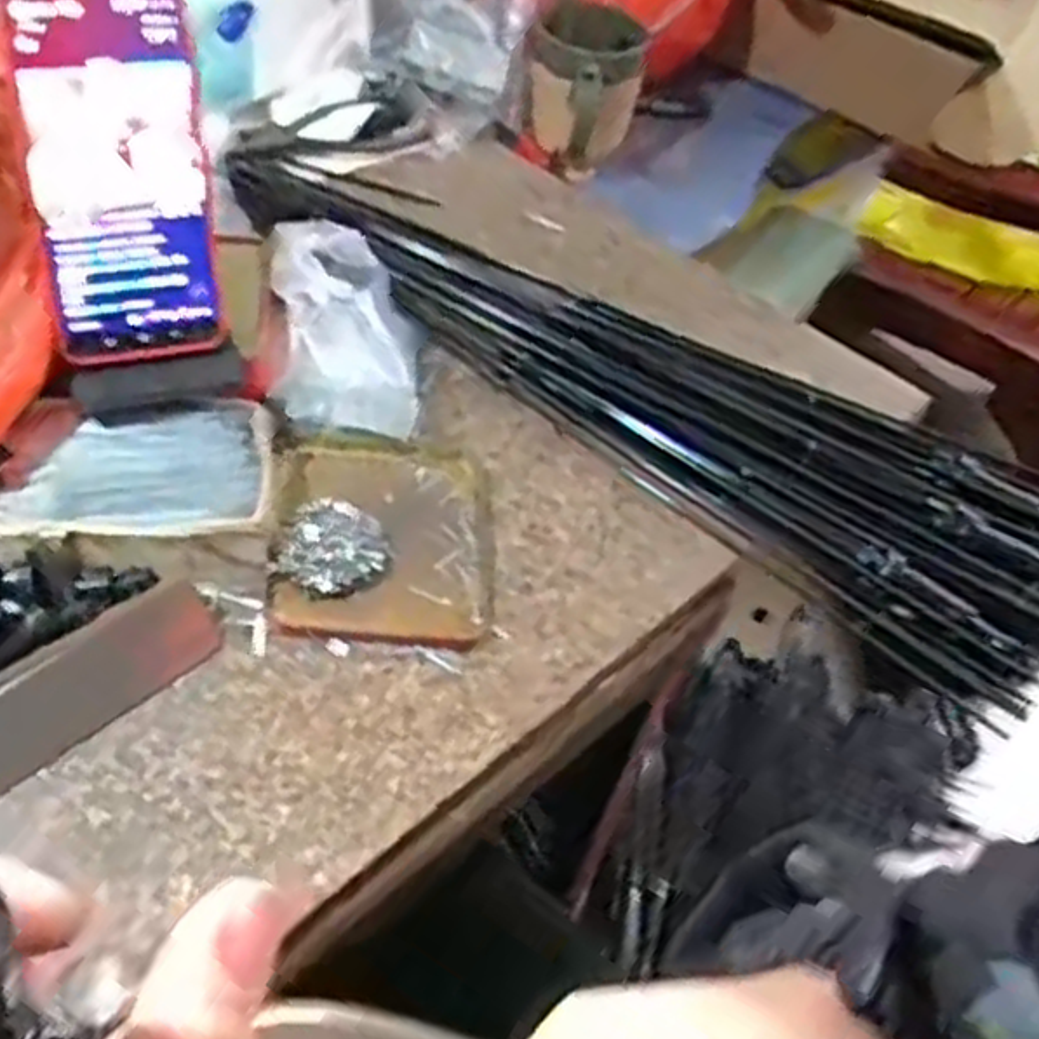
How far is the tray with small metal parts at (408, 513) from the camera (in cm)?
55.1
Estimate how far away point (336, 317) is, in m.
0.576
